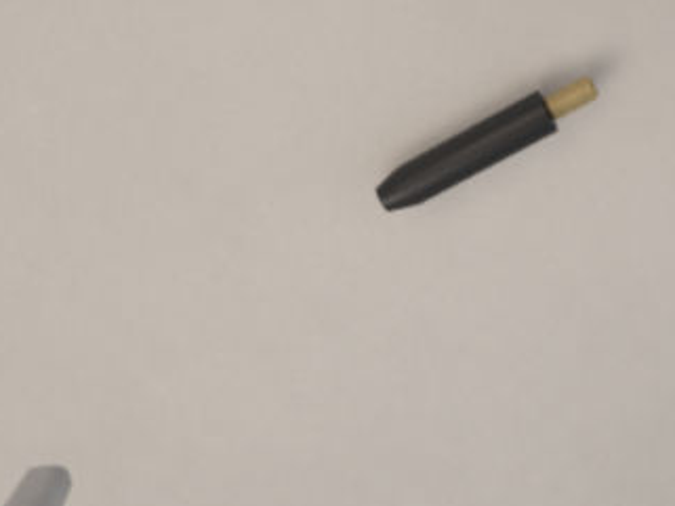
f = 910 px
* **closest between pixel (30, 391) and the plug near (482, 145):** the plug near (482, 145)
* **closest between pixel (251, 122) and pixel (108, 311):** pixel (251, 122)
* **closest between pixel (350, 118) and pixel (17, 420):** pixel (350, 118)
